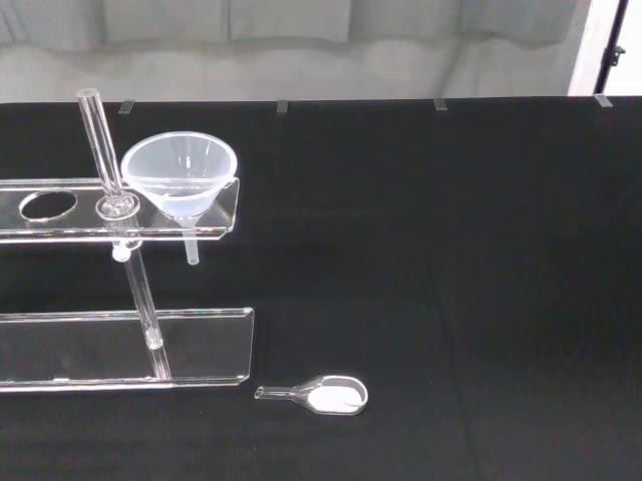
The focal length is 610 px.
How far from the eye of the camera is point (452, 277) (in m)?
0.718

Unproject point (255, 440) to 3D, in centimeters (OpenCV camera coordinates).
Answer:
(-6.2, 17.9, 55.3)

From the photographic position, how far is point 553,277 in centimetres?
72.0

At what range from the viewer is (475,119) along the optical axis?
100.6 centimetres

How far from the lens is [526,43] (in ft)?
3.725

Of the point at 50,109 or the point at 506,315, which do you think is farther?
the point at 50,109

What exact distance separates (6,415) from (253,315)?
0.251 meters

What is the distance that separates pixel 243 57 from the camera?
1122 mm

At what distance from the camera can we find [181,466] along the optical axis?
0.534m

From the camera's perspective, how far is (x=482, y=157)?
0.918 m

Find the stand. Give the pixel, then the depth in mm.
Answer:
[59,345], 636 mm

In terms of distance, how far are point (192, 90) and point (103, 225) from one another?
0.721 metres

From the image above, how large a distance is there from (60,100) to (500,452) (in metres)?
1.000

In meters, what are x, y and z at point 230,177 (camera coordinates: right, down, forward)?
(-0.076, -0.052, 0.500)

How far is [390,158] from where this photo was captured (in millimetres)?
915

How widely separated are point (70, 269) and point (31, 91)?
0.578m

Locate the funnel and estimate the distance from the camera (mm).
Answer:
[182,175], 514 mm

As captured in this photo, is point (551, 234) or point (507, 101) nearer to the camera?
point (551, 234)

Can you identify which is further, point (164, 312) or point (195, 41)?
point (195, 41)
